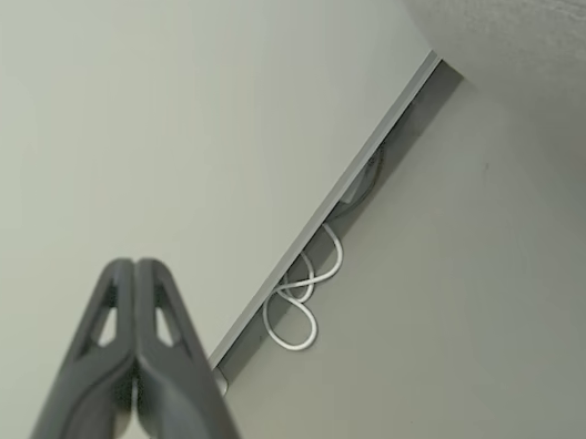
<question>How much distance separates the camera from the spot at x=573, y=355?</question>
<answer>57.3 centimetres</answer>
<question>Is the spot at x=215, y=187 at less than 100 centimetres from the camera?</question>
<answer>Yes</answer>
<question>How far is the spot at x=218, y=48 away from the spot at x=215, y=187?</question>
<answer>18.8 centimetres</answer>
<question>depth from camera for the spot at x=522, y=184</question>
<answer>70.0 centimetres</answer>
